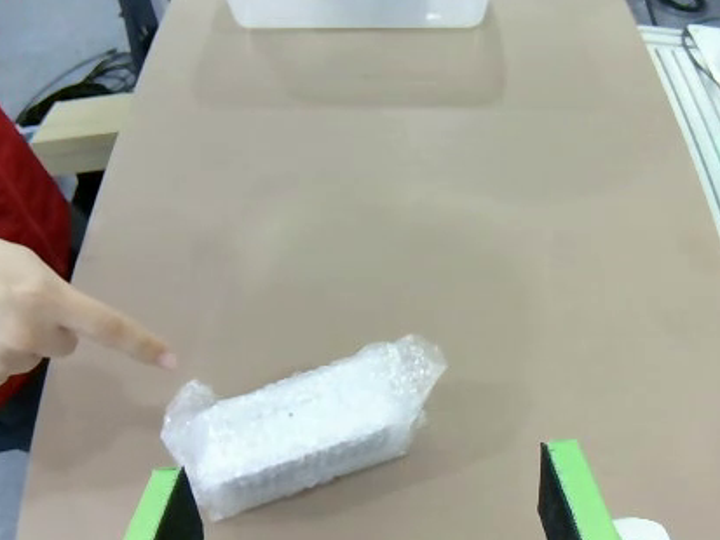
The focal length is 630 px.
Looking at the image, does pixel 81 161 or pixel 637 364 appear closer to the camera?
pixel 637 364

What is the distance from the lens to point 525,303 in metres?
0.506

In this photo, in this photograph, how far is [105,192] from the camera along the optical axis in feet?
1.932

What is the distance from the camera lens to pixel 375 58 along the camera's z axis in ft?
2.217

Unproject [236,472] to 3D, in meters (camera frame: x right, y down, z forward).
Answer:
(-0.074, 0.121, 0.361)

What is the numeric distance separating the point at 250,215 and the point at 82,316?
0.800 ft

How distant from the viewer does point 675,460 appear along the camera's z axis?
1.401 ft

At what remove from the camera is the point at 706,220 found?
54.5 centimetres

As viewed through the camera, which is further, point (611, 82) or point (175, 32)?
point (175, 32)

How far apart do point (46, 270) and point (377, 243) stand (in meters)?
0.287

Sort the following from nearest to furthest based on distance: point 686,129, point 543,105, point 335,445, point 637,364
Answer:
point 335,445 < point 637,364 < point 543,105 < point 686,129

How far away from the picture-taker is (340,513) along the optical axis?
0.422 meters

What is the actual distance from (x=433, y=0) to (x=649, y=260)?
363 millimetres

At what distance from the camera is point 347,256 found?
1.761 feet

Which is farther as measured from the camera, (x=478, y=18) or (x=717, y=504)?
(x=478, y=18)

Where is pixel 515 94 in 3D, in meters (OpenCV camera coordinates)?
(0.163, -0.185, 0.638)

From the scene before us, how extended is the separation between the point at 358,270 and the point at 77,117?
1455 millimetres

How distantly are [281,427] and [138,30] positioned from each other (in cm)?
165.3

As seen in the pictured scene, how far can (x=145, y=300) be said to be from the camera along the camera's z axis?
52.1 cm

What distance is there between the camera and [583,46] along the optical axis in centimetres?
68.3

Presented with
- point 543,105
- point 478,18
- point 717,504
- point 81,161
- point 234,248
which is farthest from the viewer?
point 81,161

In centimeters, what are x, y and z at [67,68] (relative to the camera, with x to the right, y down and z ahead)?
(-108.6, -75.6, 210.7)

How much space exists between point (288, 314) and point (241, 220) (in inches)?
4.25
